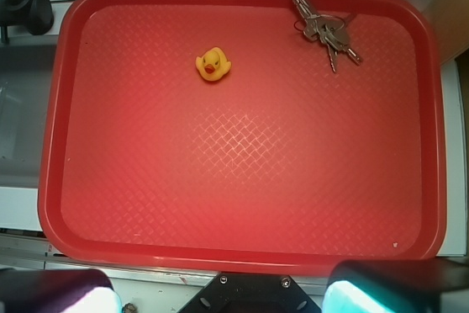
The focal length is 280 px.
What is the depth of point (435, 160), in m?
0.264
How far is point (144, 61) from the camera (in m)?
0.293
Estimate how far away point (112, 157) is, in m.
0.286
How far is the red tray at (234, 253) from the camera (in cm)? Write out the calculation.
Real span: about 40.7 cm
Opposite edges: (48, 116), (444, 137)
Apparent span = sqrt((444 - 48)^2 + (137 - 116)^2) = 397 px
Distance from the camera = focal length * real span / apparent span = 280 * 40.7 / 397 = 28.7 cm
